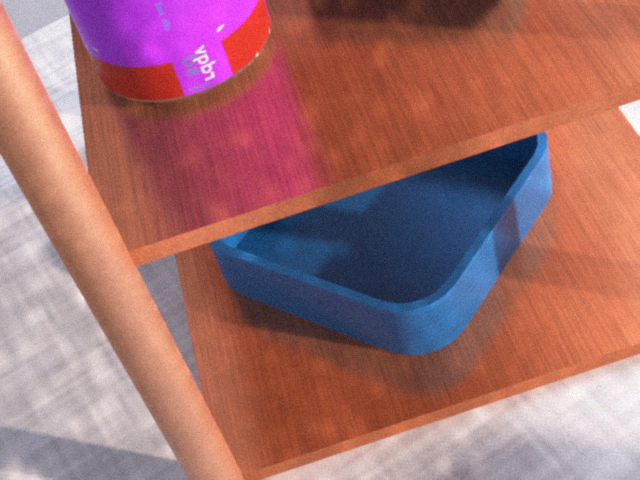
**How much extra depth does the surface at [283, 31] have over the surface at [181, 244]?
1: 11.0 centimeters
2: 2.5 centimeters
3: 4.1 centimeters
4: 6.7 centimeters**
4

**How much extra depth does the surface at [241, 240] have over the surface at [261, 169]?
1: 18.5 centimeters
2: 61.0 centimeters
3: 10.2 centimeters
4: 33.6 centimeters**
1

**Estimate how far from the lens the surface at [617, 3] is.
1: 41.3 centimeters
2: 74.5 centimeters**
1

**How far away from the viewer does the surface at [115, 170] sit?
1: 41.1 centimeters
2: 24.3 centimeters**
1

